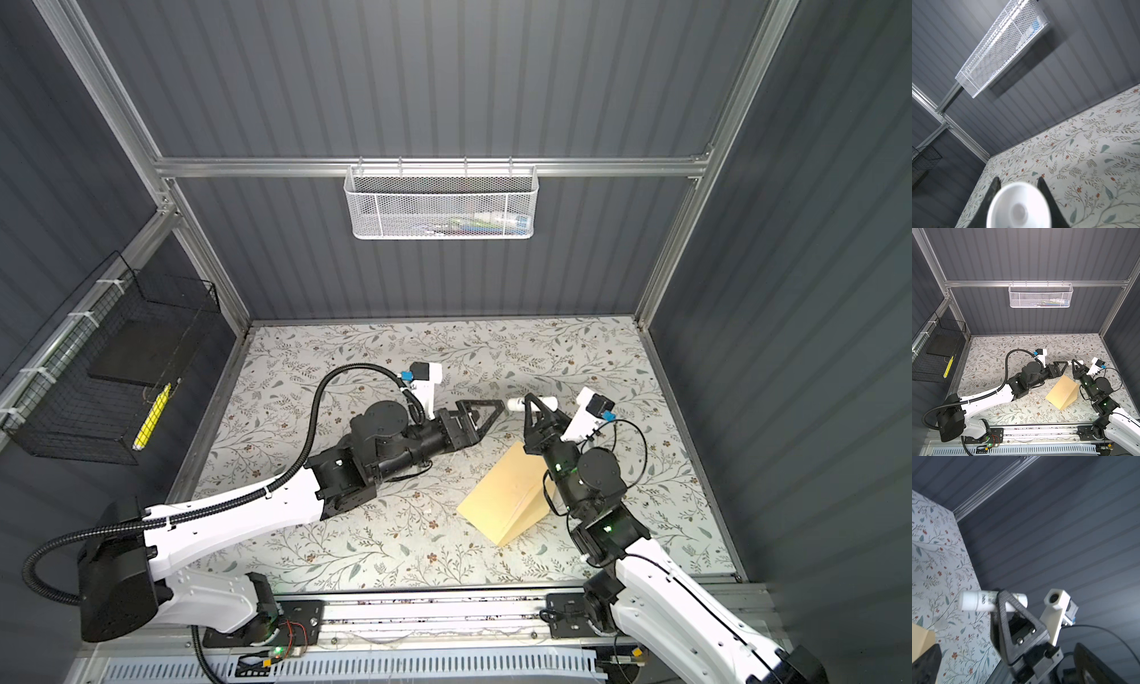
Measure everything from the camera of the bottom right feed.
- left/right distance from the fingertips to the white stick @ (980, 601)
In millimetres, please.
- 31 mm to the left.
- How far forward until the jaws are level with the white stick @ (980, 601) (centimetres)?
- That'd be 7.1 cm.
